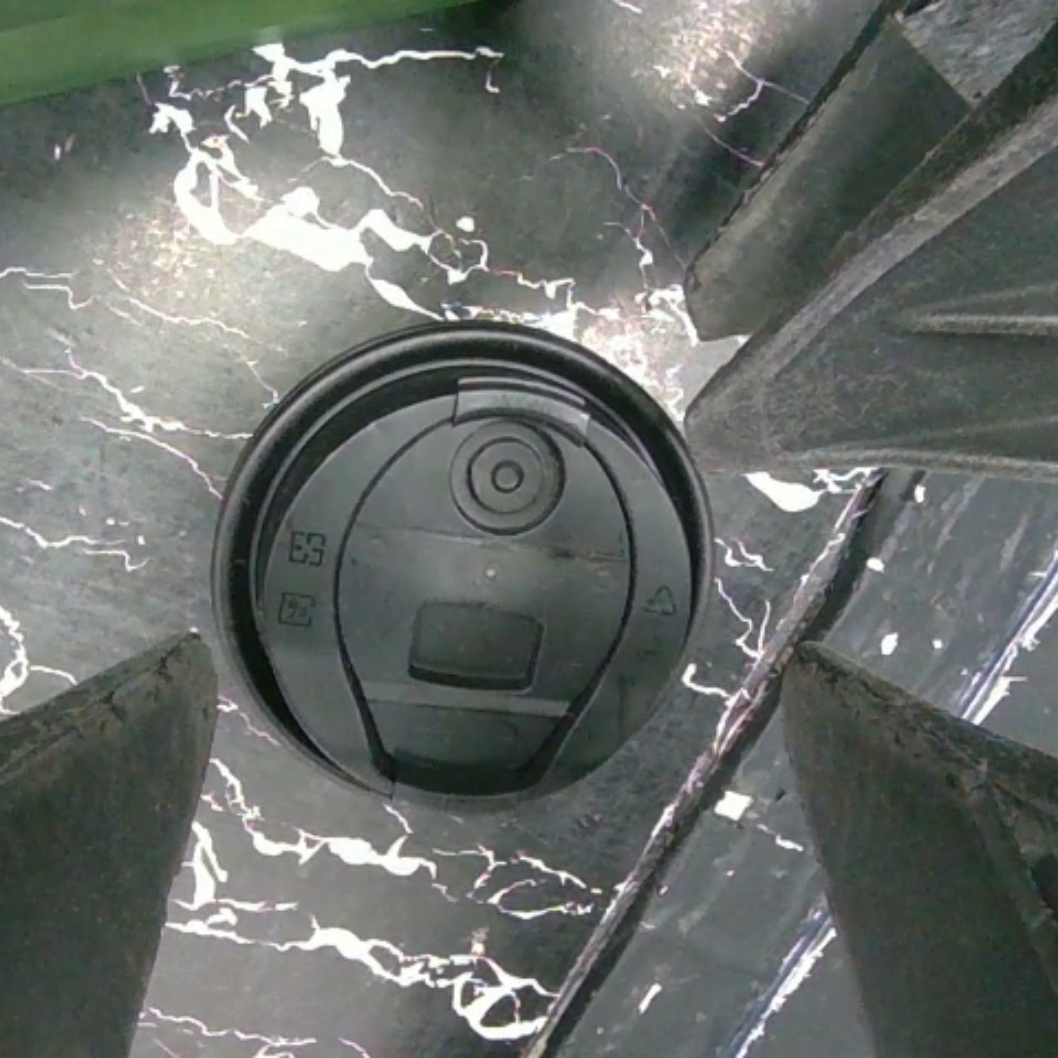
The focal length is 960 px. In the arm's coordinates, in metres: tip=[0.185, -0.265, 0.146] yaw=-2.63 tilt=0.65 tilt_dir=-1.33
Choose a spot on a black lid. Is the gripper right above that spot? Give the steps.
Black lid: pixel (461, 574)
Where the gripper would land: (486, 630)
Error right in the image ~ -0.004 m
Error up in the image ~ 0.010 m
Image right, in the arm's axes = (cos(yaw), sin(yaw)) = (cos(-2.63), sin(-2.63)) = (-0.872, -0.490)
Image up, in the arm's axes = (-sin(yaw), cos(yaw)) = (0.490, -0.872)
Move = error right * image right + error up * image up = -0.004 * (-0.872, -0.490) + 0.010 * (0.490, -0.872) = (0.008, -0.007) m
New position = tip + move = (0.185, -0.265) + (0.008, -0.007) = (0.193, -0.272) m
Length of the move = sqrt(0.008**2 + (-0.007)**2) = 0.011 m
Lined up (within 0.02 m)? 0.011 < 0.02, so yes
